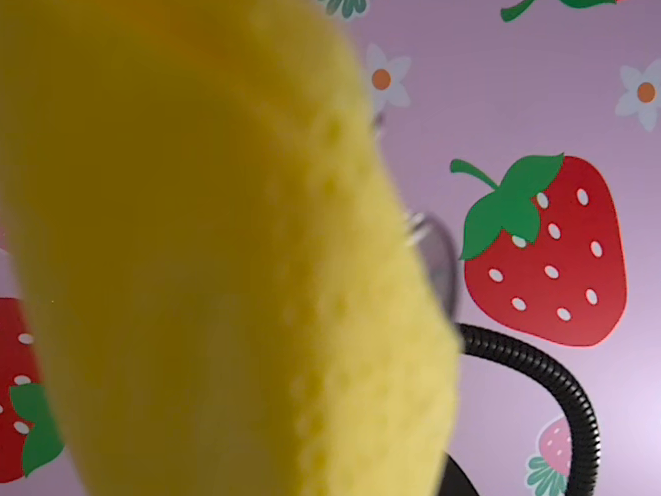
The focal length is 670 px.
- viewer distance to the spot at (585, 79): 28 inches
- 3D dist the spot at (633, 139) to the spot at (613, 202): 2 inches
- line length the spot at (596, 242) to the spot at (495, 200): 4 inches
- the spot at (613, 202) distance from lens: 28 inches
- depth at the spot at (633, 139): 28 inches
